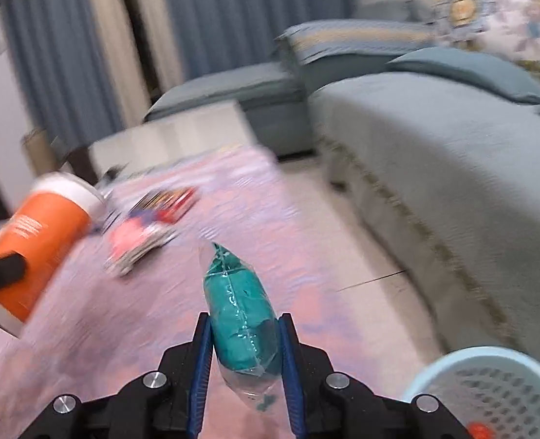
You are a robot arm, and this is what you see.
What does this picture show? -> A black gripper holds a small wrapped item above a pink-covered table with other packages on it, beside a grey-blue sofa.
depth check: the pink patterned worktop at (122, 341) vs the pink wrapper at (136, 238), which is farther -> the pink wrapper
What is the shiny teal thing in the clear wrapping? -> It looks like a small teal item sealed in a clear plastic wrapper.
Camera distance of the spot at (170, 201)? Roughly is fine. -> 385 millimetres
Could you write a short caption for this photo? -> A robot gripper at work over a pink table in a living room.
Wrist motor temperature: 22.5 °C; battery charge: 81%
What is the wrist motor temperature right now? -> 22.5 °C
